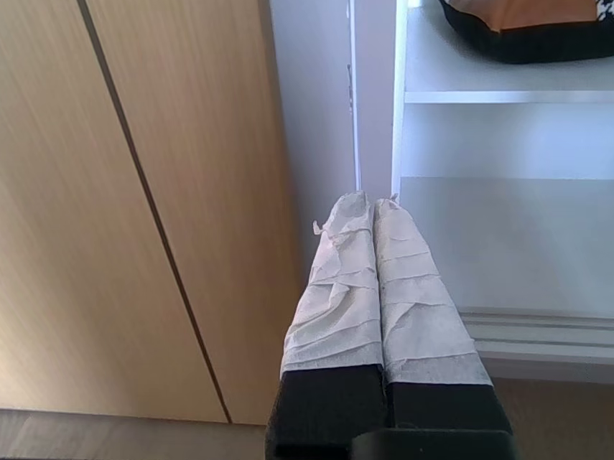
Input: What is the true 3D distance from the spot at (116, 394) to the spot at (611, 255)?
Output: About 1.039 meters.
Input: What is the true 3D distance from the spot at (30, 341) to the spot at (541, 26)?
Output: About 0.922 meters.
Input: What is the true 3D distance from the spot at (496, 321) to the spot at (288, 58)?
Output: About 0.650 meters.
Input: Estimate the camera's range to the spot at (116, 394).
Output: About 0.836 meters.
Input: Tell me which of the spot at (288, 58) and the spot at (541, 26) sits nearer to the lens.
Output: The spot at (288, 58).
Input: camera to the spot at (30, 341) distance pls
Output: About 0.757 meters.
